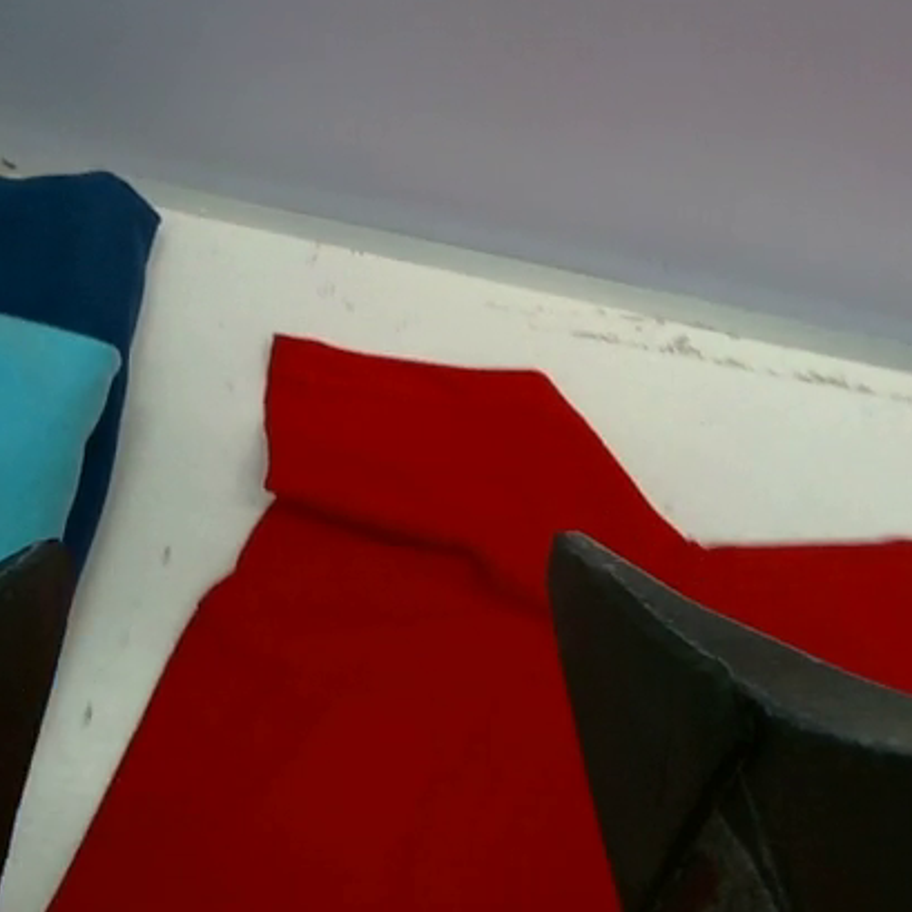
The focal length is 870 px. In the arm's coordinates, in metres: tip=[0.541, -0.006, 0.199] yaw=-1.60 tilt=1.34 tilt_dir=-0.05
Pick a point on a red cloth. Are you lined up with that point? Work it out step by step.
Red cloth: at (351, 765)
Where the gripper would land, going straight down: (267, 722)
Offset right in the image ≈ 0.029 m
Offset up in the image ≈ -0.014 m
Image right, in the arm's axes = (cos(yaw), sin(yaw)) = (cos(-1.60), sin(-1.60)) = (-0.029, -1.000)
Image up, in the arm's axes = (-sin(yaw), cos(yaw)) = (1.000, -0.029)
Move = offset right × image right + offset up × image up = 0.029 × (-0.029, -1.000) + (-0.014) × (1.000, -0.029) = (-0.015, -0.029) m
Target = tip + move = (0.541, -0.006) + (-0.015, -0.029) = (0.526, -0.035) m
Length of the move = √((-0.015)² + (-0.029)²) = 0.033 m
Lined up (within 0.02 m)? 0.033 ≥ 0.02, so no
